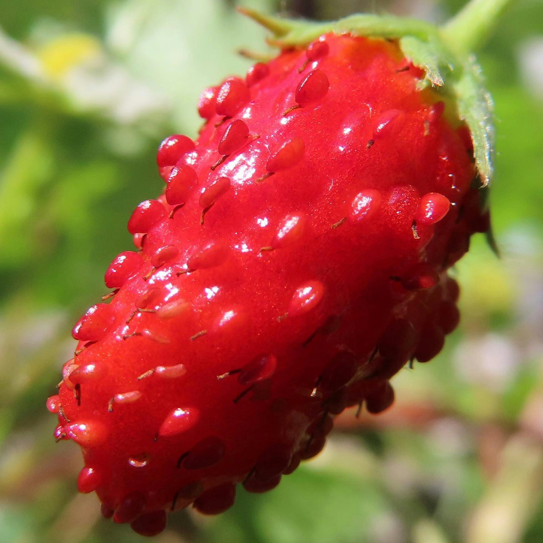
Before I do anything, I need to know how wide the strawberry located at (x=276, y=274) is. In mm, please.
about 8mm
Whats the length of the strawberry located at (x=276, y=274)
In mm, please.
about 14mm
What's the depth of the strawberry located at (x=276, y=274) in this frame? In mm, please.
about 27mm
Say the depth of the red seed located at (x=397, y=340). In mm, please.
about 29mm
